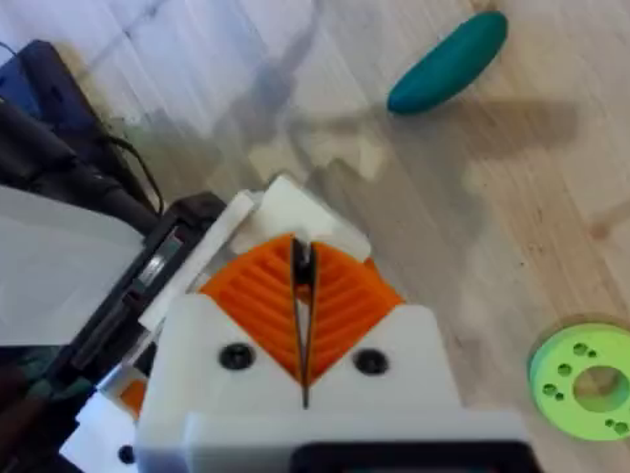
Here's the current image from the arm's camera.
### Report the depth value at the dark green vegetable at (x=452, y=62). (Unit: meters) Round it.
Roughly 0.31 m from the viewpoint.

### Which is closer: the black holder at (x=166, y=256), pixel (x=251, y=29)?
Pretty sure it's the black holder at (x=166, y=256).

### Depth estimate for pixel (x=601, y=65), please. (Unit: meters) Round it.
Maybe 0.33 m.

### Please report the distance between the lens and pixel (x=179, y=333). (Unit: meters) Round it.
It's 0.14 m away.

### How far away from the viewer does pixel (x=410, y=285) sit in meters? Round it.
Close to 0.38 m.

### Distance of pixel (x=454, y=354) from the lens in meters? Round it.
Roughly 0.39 m from the viewpoint.

### Depth of pixel (x=148, y=33) from the viewer in meters? Round it.
It's 0.36 m away.

